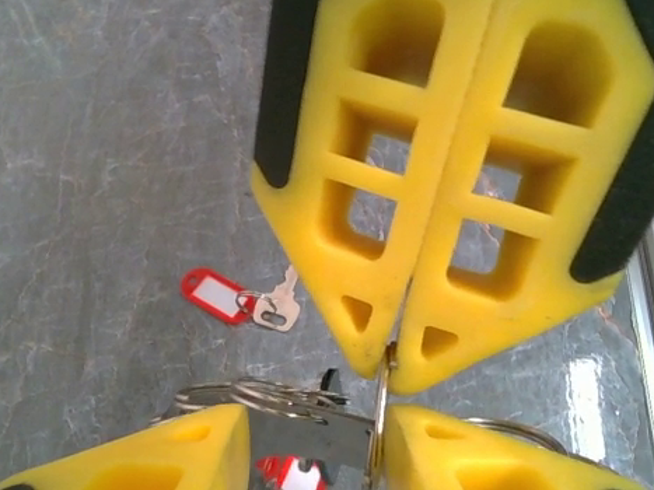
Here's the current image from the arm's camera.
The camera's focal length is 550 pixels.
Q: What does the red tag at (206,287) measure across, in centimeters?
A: 2.1
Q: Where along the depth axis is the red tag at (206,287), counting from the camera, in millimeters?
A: 320
